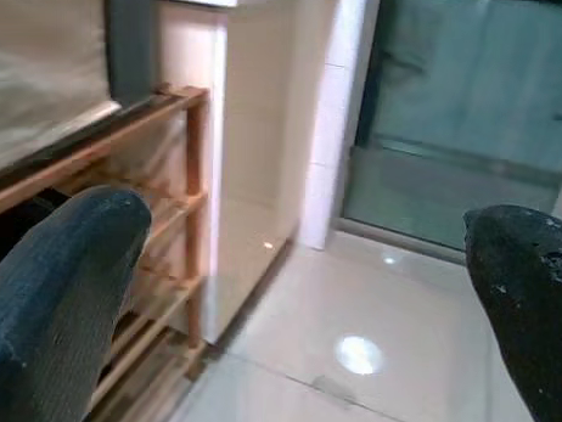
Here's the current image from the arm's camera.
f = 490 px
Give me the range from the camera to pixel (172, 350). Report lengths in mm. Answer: Approximately 938 mm
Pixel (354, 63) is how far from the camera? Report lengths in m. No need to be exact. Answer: Approximately 1.18 m
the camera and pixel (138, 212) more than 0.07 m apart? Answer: Yep
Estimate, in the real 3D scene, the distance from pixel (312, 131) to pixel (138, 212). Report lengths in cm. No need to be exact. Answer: Approximately 119 cm
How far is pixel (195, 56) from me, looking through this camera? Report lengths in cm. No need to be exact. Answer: Approximately 72 cm
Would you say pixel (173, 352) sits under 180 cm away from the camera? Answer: Yep
